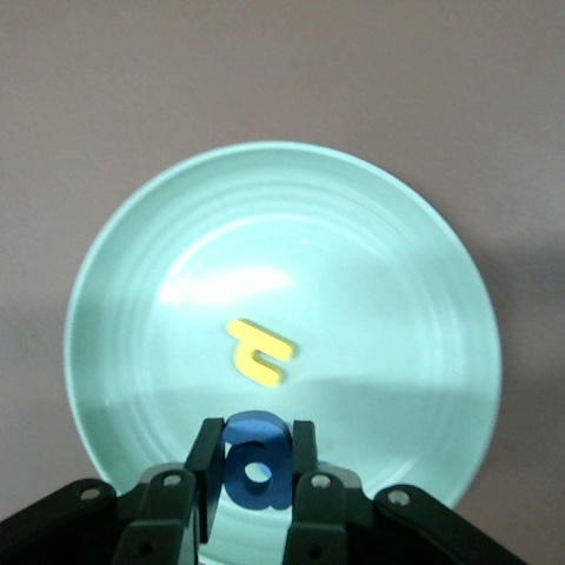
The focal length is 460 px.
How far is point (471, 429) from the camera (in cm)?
19.4
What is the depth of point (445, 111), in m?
0.213
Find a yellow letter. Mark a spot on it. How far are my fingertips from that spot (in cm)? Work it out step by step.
Where the fingertips would meet: pixel (257, 460), depth ≈ 16.4 cm
Yellow letter: pixel (259, 351), depth ≈ 22.6 cm
Forward = object depth − fingertip depth = 22.6 − 16.4 = 6.2 cm
Right of the fingertips ≈ -0.3 cm
Down from the fingertips ≈ -3.1 cm
Straight-line distance = √(forward² + right² + down²) = √(6.2² + (-0.3)² + (-3.1)²) = 6.9 cm
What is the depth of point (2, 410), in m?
0.258
